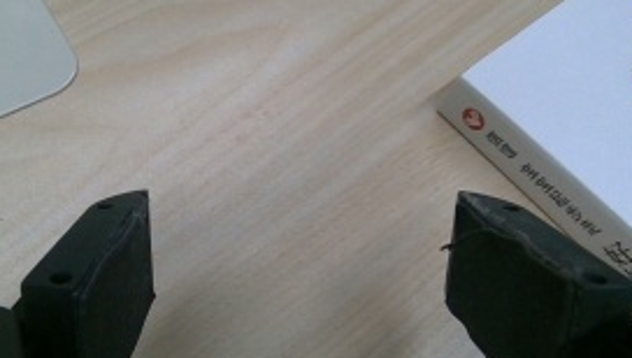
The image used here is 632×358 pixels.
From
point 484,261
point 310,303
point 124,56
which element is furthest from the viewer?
point 124,56

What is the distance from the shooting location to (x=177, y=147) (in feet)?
0.419

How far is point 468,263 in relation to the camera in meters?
0.091

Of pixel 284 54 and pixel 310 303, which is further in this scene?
pixel 284 54

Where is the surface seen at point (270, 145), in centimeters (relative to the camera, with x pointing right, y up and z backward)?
(-1.2, 0.9, -13.2)

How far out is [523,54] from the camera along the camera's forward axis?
13.9cm

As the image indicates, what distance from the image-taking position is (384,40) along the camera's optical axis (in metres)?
0.156

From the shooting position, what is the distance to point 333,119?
14.0 centimetres

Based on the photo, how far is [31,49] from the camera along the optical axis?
13.4 cm

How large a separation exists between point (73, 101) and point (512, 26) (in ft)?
0.440

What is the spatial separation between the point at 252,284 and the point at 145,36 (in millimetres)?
80

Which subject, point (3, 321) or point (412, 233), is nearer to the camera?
point (3, 321)

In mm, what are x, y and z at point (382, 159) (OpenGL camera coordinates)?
(17, 5, -136)

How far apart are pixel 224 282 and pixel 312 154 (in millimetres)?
41

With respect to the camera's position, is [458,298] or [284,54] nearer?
[458,298]

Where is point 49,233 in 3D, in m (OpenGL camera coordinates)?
(-0.062, -0.013, -0.111)

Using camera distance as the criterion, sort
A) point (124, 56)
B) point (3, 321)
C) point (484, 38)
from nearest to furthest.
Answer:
point (3, 321), point (124, 56), point (484, 38)

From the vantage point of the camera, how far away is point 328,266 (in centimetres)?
11.9

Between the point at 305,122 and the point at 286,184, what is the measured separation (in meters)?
0.020

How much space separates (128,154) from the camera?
124mm

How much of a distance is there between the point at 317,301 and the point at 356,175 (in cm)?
3.5

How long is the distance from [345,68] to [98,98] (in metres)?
0.070

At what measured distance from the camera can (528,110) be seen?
0.431 feet
